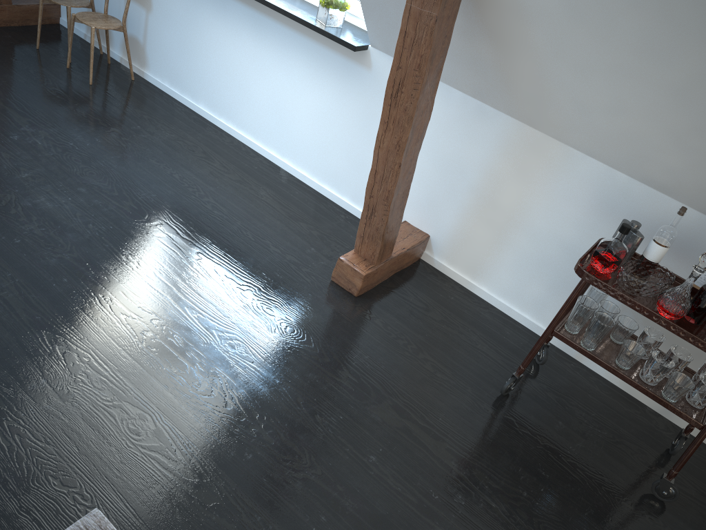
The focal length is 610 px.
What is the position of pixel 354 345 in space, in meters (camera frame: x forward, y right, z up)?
(2.78, 0.00, -0.36)

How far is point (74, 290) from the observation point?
102 inches

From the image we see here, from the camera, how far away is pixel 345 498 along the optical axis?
2140mm

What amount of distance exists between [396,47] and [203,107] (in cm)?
219

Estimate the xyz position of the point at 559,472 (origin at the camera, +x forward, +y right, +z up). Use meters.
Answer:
(2.49, 0.84, -0.84)

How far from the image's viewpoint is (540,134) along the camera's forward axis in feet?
9.34

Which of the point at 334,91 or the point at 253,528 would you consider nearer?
the point at 253,528

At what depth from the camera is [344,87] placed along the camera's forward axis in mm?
3429

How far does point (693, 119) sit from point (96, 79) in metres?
3.73

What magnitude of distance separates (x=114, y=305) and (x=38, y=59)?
2597 mm

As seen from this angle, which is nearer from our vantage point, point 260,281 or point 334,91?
point 260,281

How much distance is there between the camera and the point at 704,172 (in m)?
2.34

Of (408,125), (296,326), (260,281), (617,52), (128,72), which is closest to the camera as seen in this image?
(617,52)

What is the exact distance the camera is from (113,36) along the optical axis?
4527 millimetres

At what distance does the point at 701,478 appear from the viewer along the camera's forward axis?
2671mm

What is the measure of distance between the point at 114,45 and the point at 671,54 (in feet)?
12.9

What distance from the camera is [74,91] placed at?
402cm

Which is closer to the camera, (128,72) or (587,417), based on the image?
(587,417)

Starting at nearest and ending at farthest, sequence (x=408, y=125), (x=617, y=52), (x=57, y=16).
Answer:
(x=617, y=52), (x=408, y=125), (x=57, y=16)

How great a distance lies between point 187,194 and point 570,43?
2.11 m

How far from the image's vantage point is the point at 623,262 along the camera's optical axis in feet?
8.16

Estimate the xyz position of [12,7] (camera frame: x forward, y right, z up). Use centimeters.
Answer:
(452, -252, 190)

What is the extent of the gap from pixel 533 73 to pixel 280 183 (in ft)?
5.69
